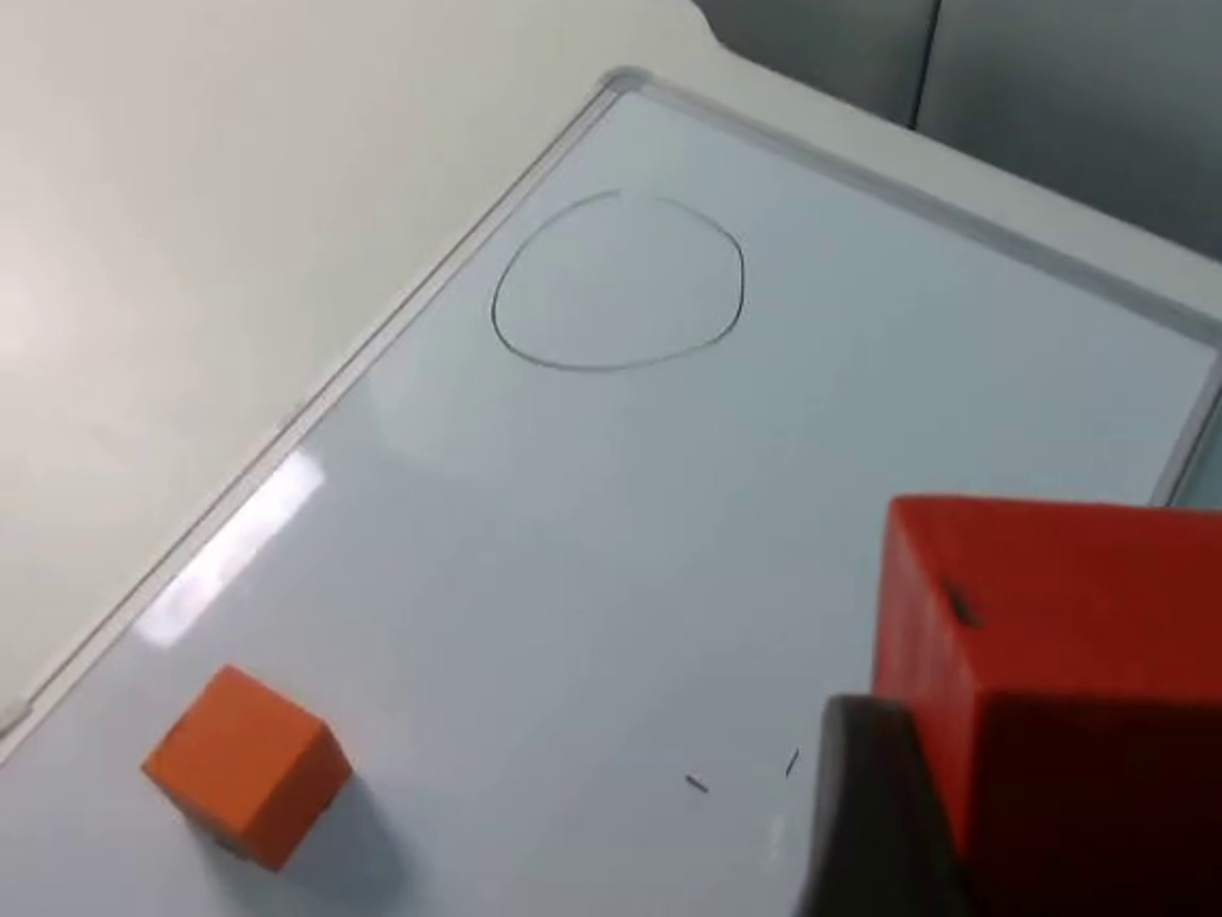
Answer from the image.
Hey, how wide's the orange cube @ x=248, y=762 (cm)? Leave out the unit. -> 6.7
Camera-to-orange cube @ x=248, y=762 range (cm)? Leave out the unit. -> 49.7
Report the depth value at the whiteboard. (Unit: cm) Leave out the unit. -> 60.0
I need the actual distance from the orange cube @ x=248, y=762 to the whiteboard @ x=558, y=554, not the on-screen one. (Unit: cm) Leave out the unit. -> 16.4
